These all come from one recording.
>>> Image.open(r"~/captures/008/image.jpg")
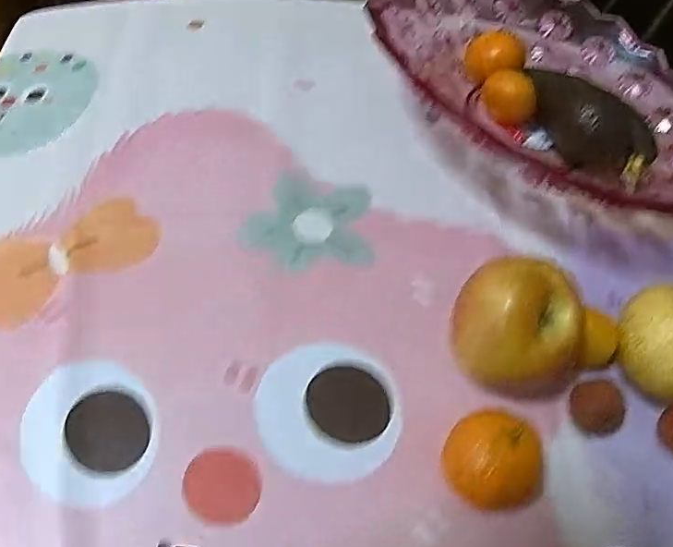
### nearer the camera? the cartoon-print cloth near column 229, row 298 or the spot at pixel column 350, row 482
The spot at pixel column 350, row 482

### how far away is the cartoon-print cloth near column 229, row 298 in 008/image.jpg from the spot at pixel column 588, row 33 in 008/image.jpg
0.378 meters

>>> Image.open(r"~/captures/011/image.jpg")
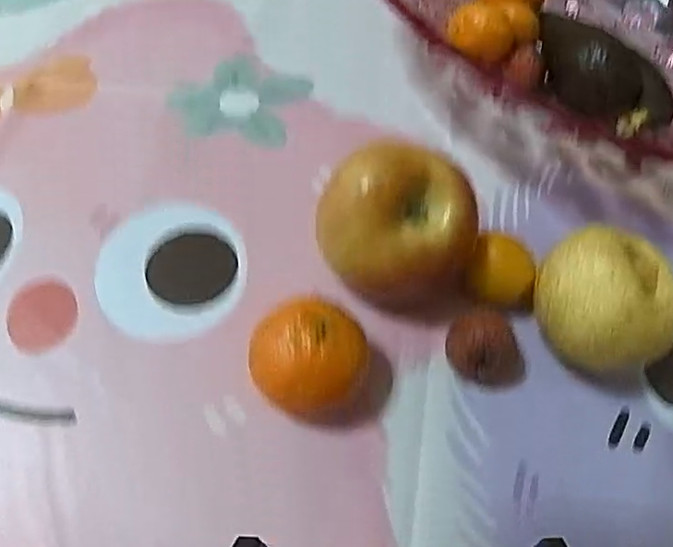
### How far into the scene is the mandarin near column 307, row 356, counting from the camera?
0.194 meters

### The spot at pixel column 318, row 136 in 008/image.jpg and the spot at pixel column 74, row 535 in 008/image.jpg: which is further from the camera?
The spot at pixel column 318, row 136 in 008/image.jpg

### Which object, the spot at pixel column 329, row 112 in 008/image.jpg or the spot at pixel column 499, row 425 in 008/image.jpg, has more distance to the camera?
The spot at pixel column 329, row 112 in 008/image.jpg

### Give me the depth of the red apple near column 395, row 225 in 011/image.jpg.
0.211 meters

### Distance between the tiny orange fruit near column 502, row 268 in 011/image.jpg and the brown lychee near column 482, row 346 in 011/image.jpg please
0.039 meters

